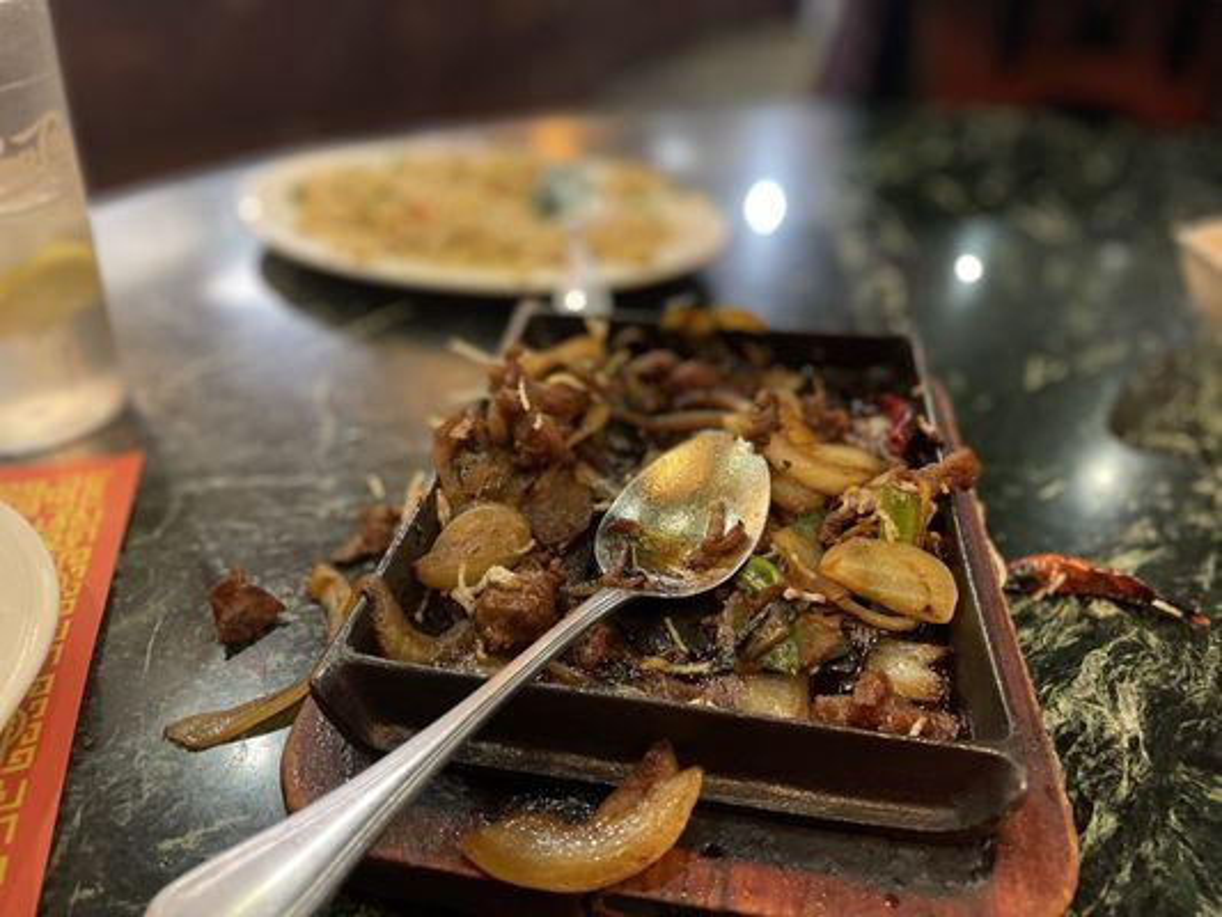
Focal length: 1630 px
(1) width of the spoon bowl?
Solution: About 1.5 inches, judging by the image.
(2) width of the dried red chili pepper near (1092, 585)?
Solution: About 0.4 inches, judging by the image.
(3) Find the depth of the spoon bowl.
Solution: I'd say 17.7 inches.
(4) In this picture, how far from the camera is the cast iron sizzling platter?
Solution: I'd say 14.7 inches.
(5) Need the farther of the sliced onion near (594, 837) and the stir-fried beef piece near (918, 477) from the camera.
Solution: The stir-fried beef piece is deeper.
